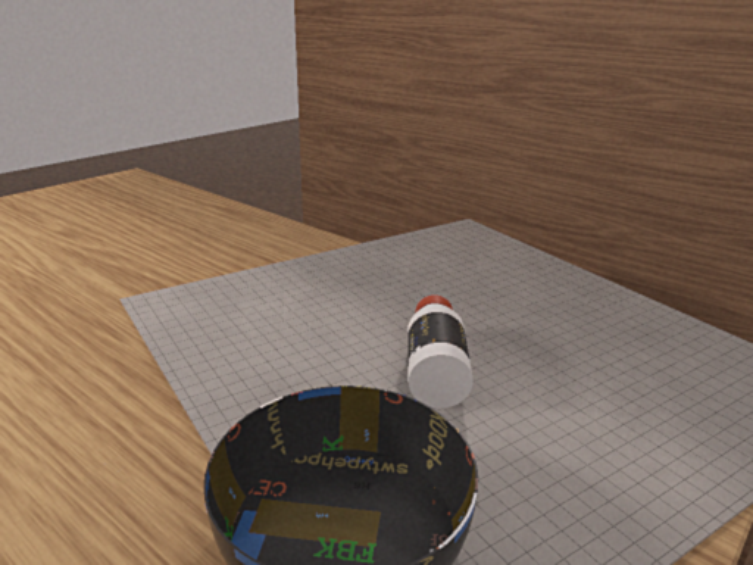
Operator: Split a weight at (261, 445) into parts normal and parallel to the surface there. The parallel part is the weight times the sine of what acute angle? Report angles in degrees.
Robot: 77
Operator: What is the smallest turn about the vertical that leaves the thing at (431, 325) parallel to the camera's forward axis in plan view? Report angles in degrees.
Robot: 2
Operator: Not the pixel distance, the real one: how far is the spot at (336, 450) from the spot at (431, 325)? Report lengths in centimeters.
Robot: 11.3
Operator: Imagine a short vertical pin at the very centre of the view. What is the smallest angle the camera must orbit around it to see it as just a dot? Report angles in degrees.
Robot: 64
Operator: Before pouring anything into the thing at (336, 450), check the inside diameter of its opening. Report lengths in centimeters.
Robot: 13.0
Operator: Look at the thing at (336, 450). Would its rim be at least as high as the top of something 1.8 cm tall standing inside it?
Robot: Yes.
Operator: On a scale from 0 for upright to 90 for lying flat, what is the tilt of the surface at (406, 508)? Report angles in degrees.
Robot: 90
